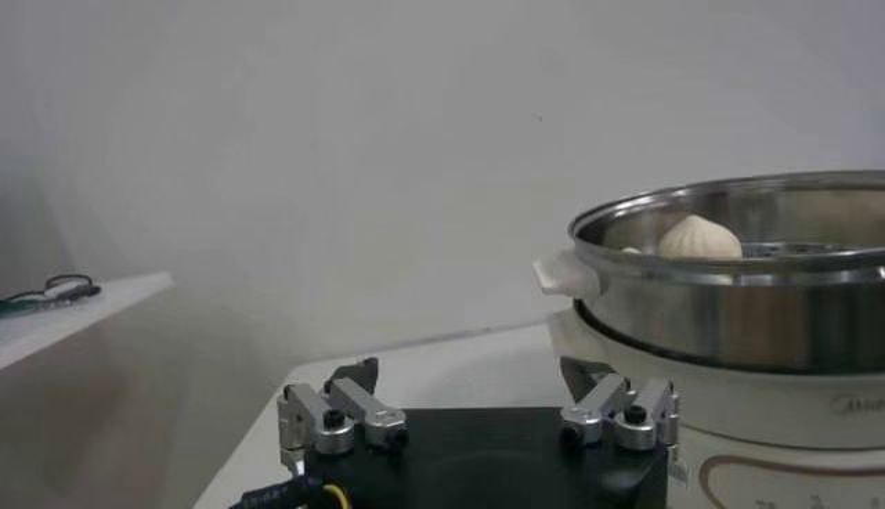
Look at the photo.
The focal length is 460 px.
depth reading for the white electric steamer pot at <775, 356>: 266 millimetres
